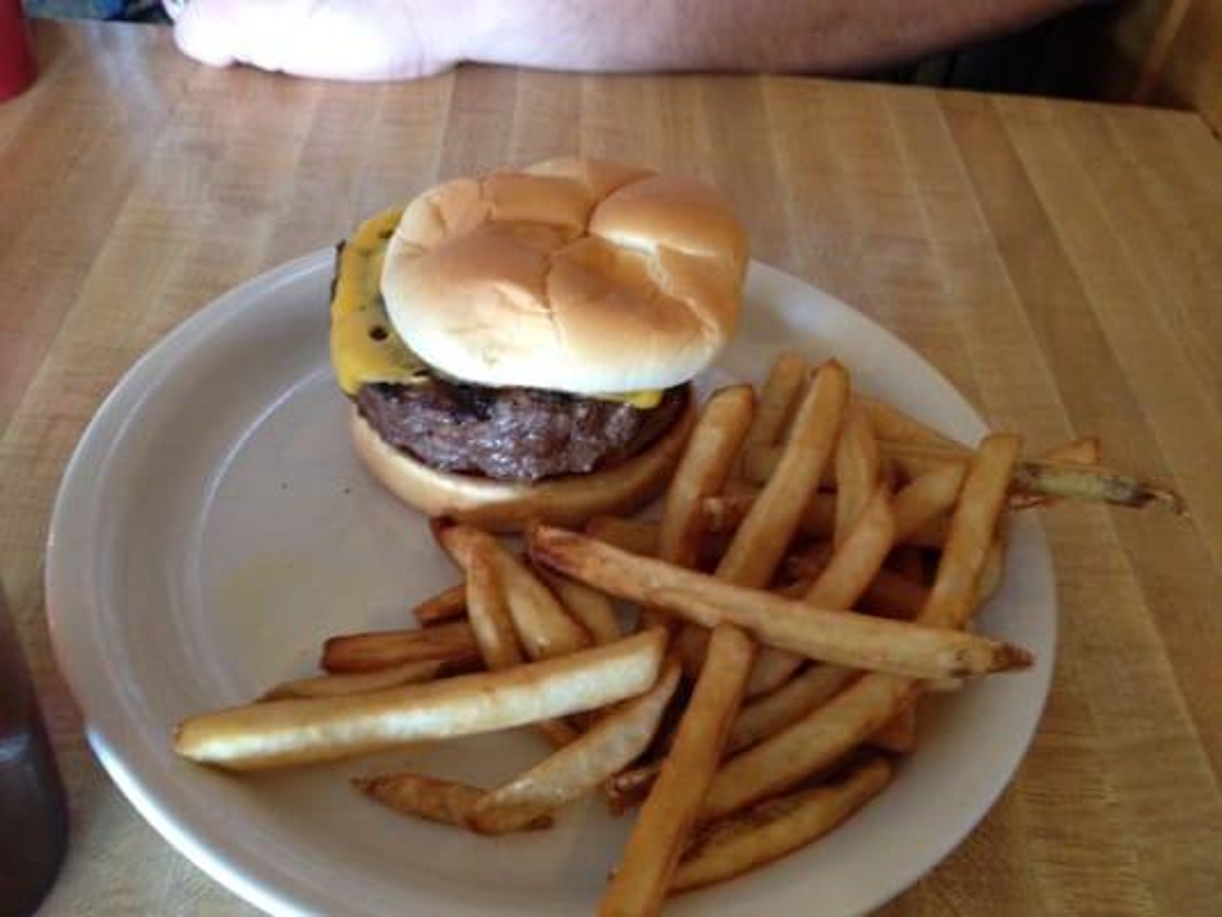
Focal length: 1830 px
> How big is the crispy fry at <771, 613> along its longest side? No need to be exact.
About 13 centimetres
> Does the crispy fry at <771, 613> measure less than 2.3 centimetres from side to side?
Yep
> What is the distance between the burger bottom bun at <526, 496> and the sesame-free burger bun at <569, 278>, measured point to point? No need to be exact.
About 6 centimetres
> Find the distance between the french fry at <423, 709> and the beef patty at <512, 427>. No need to be exact.
About 11 centimetres
